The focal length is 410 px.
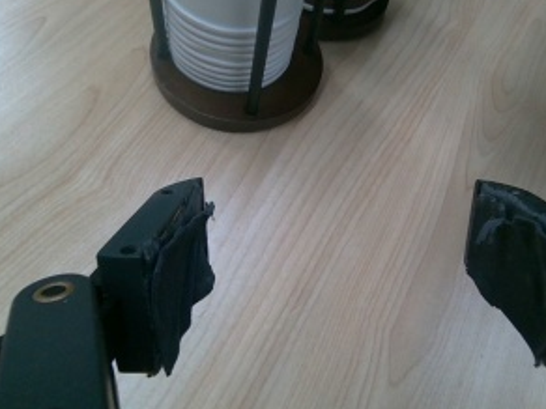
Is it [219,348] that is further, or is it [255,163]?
[255,163]

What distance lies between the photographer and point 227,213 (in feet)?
0.713

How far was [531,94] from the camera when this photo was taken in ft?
0.945

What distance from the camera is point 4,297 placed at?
18.7 centimetres

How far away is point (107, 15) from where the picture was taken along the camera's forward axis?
26.9 cm

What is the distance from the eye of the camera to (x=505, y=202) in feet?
0.279

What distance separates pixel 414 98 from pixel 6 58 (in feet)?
0.837

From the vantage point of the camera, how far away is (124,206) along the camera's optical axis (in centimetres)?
21.2

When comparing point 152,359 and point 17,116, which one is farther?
point 17,116

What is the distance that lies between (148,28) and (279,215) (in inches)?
6.14

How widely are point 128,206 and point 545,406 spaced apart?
0.232 meters

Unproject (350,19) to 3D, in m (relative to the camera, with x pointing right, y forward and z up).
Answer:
(0.054, 0.276, 0.129)

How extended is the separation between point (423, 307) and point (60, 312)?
184 mm

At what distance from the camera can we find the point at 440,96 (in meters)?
0.275

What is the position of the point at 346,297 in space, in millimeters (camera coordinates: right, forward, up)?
(38, 205, -47)

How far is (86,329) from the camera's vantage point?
6.2 cm

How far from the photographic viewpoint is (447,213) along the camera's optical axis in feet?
0.768

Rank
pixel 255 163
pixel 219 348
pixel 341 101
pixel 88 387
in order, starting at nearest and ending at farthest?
1. pixel 88 387
2. pixel 219 348
3. pixel 255 163
4. pixel 341 101

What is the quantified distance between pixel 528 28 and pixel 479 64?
7.6 cm

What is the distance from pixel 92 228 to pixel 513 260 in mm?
186

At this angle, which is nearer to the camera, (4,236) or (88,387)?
(88,387)

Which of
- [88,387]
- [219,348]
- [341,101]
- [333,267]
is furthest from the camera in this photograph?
[341,101]

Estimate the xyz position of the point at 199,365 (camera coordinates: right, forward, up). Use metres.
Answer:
(-0.033, 0.183, -0.072)
